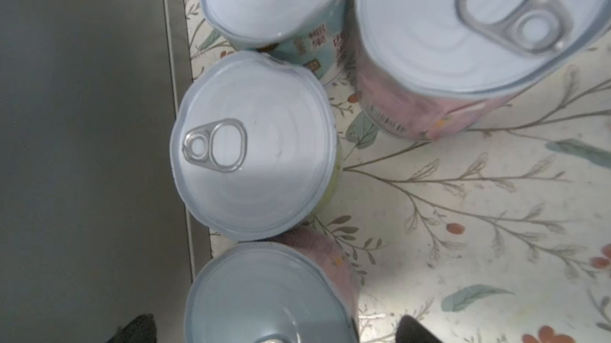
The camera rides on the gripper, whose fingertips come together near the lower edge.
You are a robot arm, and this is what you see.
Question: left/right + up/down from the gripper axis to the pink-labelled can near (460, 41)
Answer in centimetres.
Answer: It's 6.3 cm to the right and 9.2 cm up.

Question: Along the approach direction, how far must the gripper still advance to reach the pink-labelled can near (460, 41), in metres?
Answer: Approx. 0.032 m.

